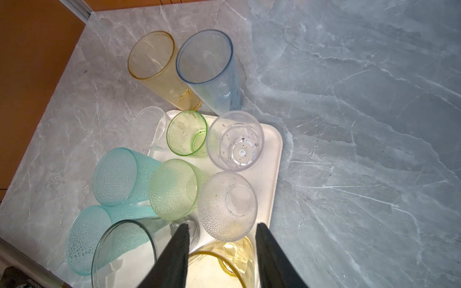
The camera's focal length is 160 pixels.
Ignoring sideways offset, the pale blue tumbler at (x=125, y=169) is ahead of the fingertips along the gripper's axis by 129 mm.
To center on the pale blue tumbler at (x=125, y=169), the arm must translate left.
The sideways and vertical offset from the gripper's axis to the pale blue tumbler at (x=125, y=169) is 140 mm to the left and 53 mm down.
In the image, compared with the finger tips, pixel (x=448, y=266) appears lower.
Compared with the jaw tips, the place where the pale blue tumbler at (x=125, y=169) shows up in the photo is higher.
